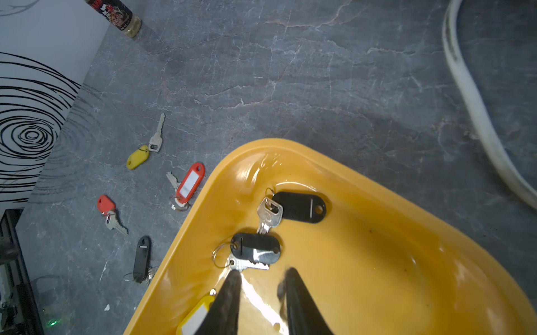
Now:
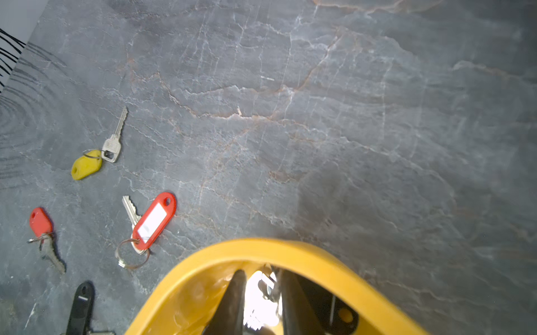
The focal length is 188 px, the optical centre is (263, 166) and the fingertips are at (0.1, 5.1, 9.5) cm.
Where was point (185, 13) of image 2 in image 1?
[200, 44]
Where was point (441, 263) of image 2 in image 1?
[368, 165]
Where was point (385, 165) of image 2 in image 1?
[333, 116]
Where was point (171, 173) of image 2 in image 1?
[199, 150]
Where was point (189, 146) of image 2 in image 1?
[210, 130]
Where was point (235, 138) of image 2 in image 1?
[240, 118]
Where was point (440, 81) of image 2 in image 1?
[360, 61]
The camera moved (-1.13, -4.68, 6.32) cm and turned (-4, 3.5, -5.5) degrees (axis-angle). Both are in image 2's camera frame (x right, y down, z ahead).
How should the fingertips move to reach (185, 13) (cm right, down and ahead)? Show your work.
Match in image 1: (200, 44)
Lens distortion: small
With the camera's turn undone = (200, 44) rotated by (4, -3.5, 5.5) degrees = (197, 15)
Parallax in x = 197 − 185 = 12 px
Pixels from centre = 197 − 263 = -66 px
Depth = (focal length × move right − pixels from centre × move ahead) / parallax = (188 × (-1.13) − (-66) × 6.32) / 12 = (-212.44 − (-417.12)) / 12 = 204.68 / 12 = 17.1 cm
Right of the camera ≈ -7.1 cm
Down from the camera ≈ -13.0 cm
Offset = (right, down, depth) − fingertips = (-7.1, -13.0, 17.1) − (0.1, 5.1, 9.5) = (-7.2, -18.1, 7.6) cm
Between the fingers? no
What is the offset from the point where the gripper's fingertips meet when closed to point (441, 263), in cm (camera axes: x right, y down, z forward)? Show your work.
Match in image 1: (368, 165)
Lens distortion: small
With the camera's turn undone = (368, 165) rotated by (4, -3.5, 5.5) degrees = (354, 161)
Parallax in y = 161 − 263 = -102 px
Pixels from centre = 161 − 166 = -5 px
Depth = (focal length × move down − pixels from centre × move ahead) / parallax = (188 × (-4.68) − (-5) × 6.32) / (-102) = (-879.84 − (-31.6)) / (-102) = -848.24 / (-102) = 8.3 cm
Right of the camera ≈ 7.9 cm
Down from the camera ≈ 4.0 cm
Offset = (right, down, depth) − fingertips = (7.9, 4.0, 8.3) − (0.1, 5.1, 9.5) = (7.8, -1.1, -1.2) cm
Between the fingers? no
